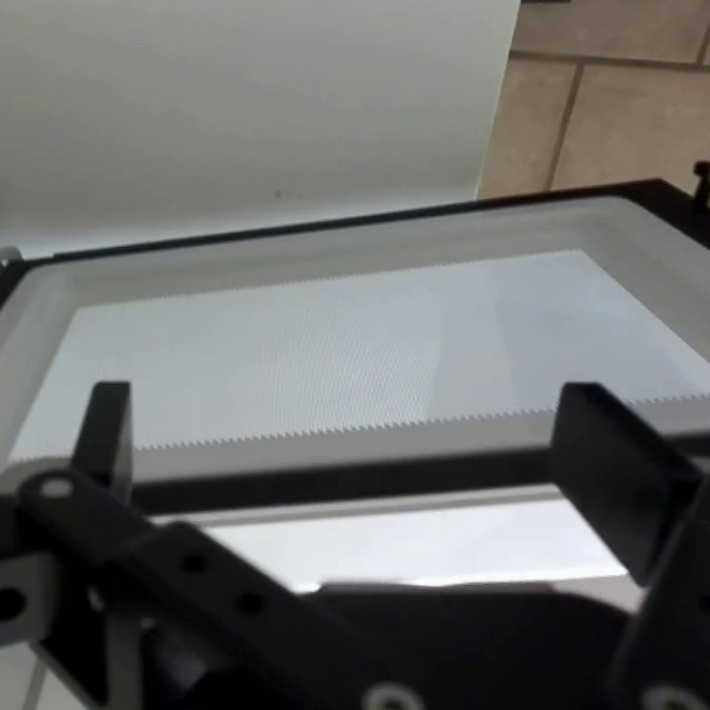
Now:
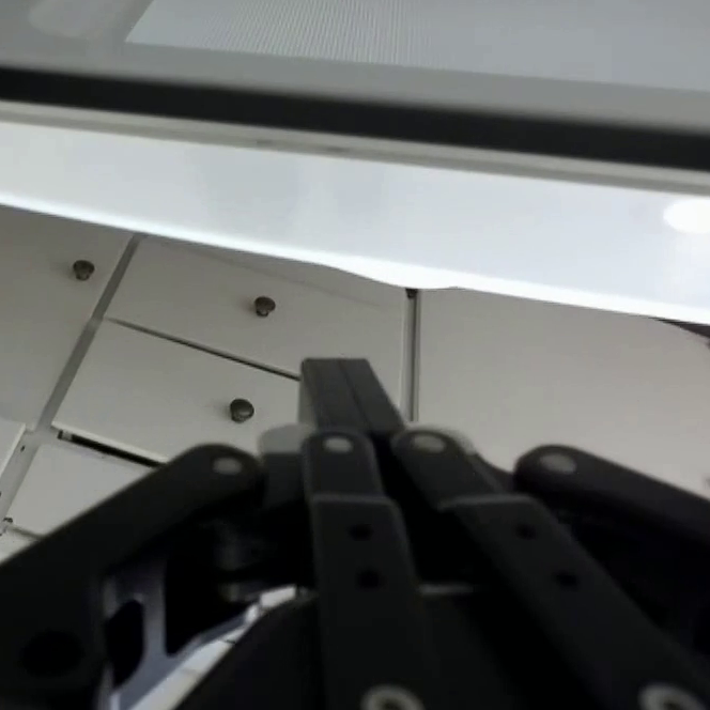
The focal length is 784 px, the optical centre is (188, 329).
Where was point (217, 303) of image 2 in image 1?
hidden
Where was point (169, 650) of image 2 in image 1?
on the gripper
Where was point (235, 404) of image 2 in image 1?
hidden
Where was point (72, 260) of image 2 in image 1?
hidden
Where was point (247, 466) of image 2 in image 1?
on the gripper
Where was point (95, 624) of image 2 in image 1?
on the gripper
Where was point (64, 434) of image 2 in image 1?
out of view
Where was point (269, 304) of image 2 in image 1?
hidden
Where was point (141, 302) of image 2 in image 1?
hidden
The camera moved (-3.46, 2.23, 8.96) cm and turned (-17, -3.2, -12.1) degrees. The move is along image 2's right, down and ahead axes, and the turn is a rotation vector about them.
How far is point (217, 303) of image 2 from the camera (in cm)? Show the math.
In image 1: hidden, so can't triangulate
Depth ≈ 97.9 cm
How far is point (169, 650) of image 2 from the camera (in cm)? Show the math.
In image 1: it moves with the camera, so can't triangulate
Depth ≈ 11.2 cm
